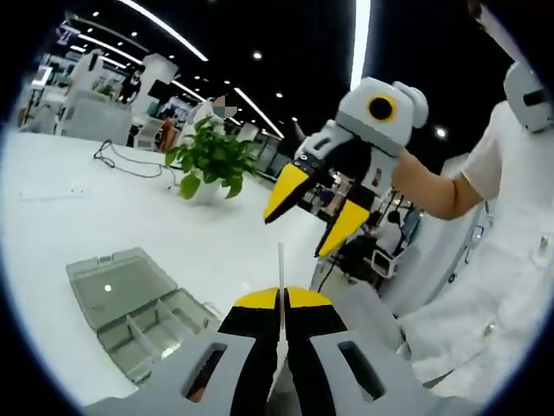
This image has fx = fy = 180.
true distance pixel (242, 112) to pixel (415, 232): 211 inches.
pixel (383, 243) observed depth: 89 inches.
farther item, pixel (211, 284) vs pixel (236, 236): Pixel (236, 236).
depth order pixel (242, 112) vs pixel (415, 232) - farther: Pixel (242, 112).
camera-to-pixel (411, 98) distance: 5 inches.
sensor-to-pixel (254, 276) distance: 17 inches.
